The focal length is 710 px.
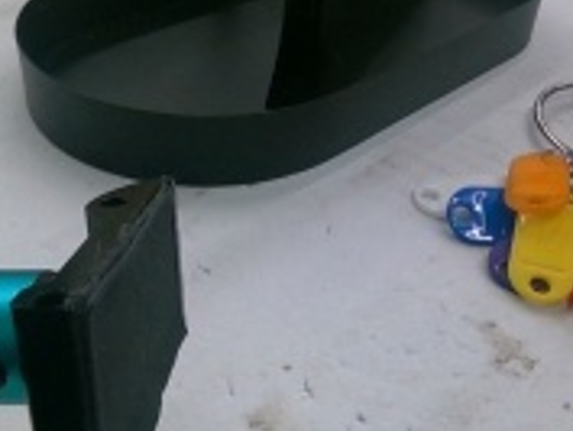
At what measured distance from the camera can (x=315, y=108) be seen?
0.257 m

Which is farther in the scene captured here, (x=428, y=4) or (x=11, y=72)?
(x=428, y=4)

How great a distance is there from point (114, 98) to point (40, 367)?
24.6cm

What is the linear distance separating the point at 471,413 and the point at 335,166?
0.388 ft

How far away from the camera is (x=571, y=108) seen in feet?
1.070

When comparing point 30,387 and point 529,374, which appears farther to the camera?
point 529,374

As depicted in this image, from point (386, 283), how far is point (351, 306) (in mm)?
16

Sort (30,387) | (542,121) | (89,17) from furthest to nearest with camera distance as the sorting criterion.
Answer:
1. (89,17)
2. (542,121)
3. (30,387)

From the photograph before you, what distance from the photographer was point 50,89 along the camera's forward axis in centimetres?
25.8

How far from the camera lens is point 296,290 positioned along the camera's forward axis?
22.2 centimetres

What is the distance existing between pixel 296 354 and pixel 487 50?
20.3 cm

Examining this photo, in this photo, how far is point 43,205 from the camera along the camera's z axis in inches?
9.79

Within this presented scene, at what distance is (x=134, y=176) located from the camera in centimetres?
26.2

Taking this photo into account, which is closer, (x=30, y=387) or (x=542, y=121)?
(x=30, y=387)

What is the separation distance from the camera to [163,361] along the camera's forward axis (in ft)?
0.321

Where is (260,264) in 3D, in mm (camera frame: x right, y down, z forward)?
(-8, 16, 231)

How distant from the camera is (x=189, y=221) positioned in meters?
0.246

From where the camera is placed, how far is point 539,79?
34.8 centimetres

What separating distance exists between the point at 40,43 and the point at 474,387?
9.20 inches

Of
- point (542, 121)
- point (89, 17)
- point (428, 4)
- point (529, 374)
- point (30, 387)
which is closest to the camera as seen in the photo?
point (30, 387)

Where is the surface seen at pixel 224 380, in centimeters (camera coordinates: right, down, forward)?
(-1.7, 4.5, 19.4)

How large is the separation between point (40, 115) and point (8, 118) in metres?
0.025

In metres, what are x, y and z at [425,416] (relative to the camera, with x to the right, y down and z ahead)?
(0.038, 0.054, 0.187)
